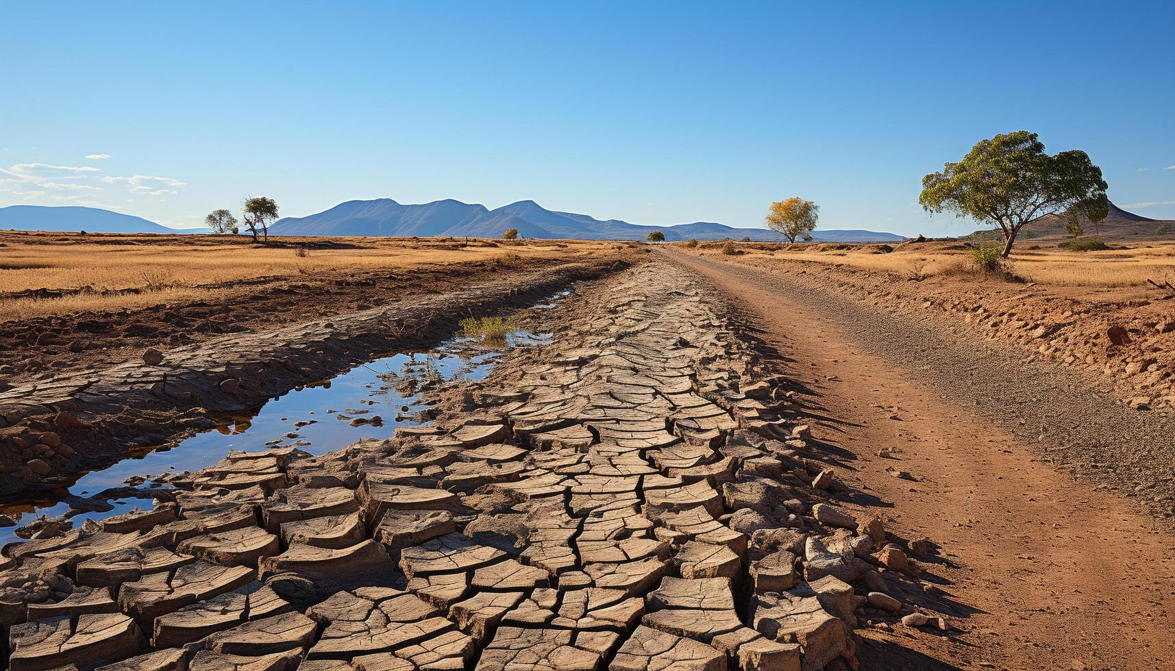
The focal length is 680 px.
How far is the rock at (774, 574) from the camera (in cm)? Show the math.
Edges: (749, 574), (795, 560)
Physical span ~ 25.5 cm
Span in the image = sqrt((795 - 749)**2 + (574 - 560)**2) = 48 px
Distance = focal length * physical span / span in the image = 680 * 25.5 / 48 = 361.2 cm
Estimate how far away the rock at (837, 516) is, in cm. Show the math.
Edges: (811, 509), (857, 526)
Physical span ~ 33.1 cm
Span in the image = sqrt((857 - 811)**2 + (526 - 509)**2) = 49 px
Distance = focal length * physical span / span in the image = 680 * 33.1 / 49 = 459.3 cm
